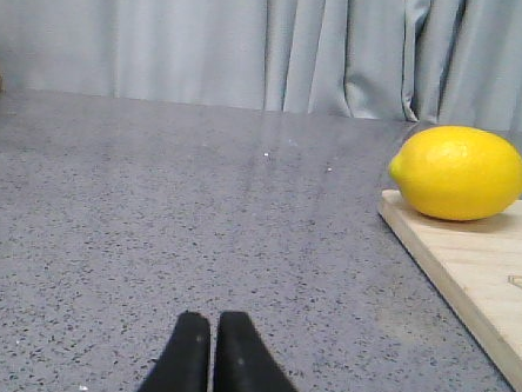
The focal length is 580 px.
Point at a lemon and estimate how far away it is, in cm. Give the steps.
Position in the image: (453, 171)
Endpoints: (459, 126), (459, 219)
Apparent size = 219 − 126 = 93 px
Actual size ≈ 6.2 cm
Distance = focal length × actual size ÷ apparent size = 580 × 6.2 ÷ 93 = 38.7 cm
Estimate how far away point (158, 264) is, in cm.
34.9
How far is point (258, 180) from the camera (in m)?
0.508
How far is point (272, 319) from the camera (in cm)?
30.5
